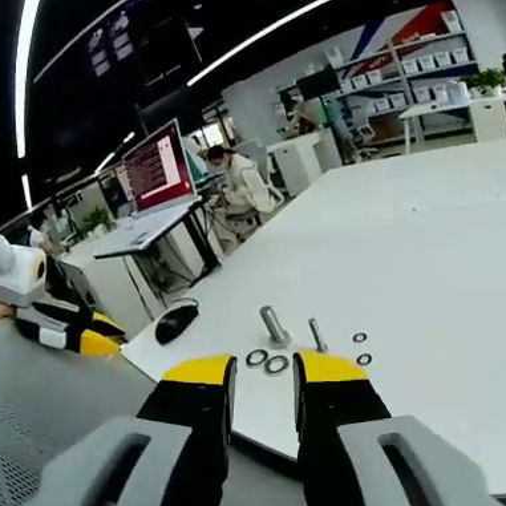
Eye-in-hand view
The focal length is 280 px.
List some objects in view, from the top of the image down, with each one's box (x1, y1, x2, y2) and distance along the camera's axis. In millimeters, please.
white storage bin: [413, 86, 432, 104], 3673 mm
computer monitor: [122, 120, 195, 211], 853 mm
black computer mouse: [155, 300, 199, 345], 534 mm

